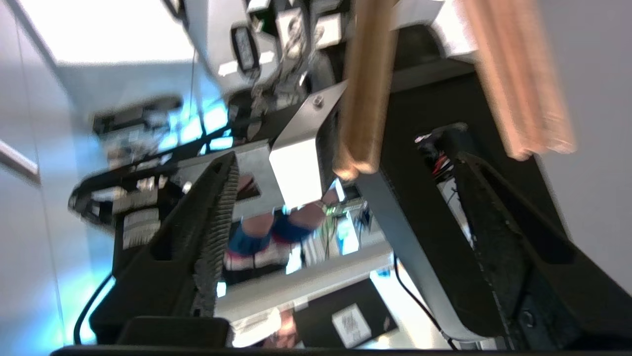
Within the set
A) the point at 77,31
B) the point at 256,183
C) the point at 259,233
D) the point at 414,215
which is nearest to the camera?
the point at 414,215

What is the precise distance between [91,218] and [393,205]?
1.106 feet

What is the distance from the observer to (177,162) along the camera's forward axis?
1.123ft

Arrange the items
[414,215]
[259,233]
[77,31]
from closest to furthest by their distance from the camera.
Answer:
[414,215] → [77,31] → [259,233]

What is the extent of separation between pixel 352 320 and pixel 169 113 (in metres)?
1.061

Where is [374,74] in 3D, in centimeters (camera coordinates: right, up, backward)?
(2.8, 4.9, -14.9)

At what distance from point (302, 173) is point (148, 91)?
38.98 inches

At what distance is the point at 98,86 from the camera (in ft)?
3.383

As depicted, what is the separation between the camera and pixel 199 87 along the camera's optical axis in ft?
3.978

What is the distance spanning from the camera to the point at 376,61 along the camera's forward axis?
14.9 centimetres

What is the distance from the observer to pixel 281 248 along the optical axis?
145.3cm

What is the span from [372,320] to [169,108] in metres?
1.102

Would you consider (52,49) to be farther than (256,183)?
Yes

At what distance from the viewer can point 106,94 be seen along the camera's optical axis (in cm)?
108.4

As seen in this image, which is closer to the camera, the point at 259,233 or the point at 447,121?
the point at 447,121

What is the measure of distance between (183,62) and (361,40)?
105.9 centimetres

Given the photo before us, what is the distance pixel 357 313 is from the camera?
3.553ft

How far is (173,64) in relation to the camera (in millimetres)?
1045

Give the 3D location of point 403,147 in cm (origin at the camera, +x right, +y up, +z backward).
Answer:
(9.0, 3.3, -31.8)

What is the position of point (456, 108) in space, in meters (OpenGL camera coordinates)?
(0.151, 0.076, -0.336)

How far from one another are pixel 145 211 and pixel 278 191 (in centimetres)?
15.5

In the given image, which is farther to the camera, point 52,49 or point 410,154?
point 52,49

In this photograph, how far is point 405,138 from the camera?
0.323 m
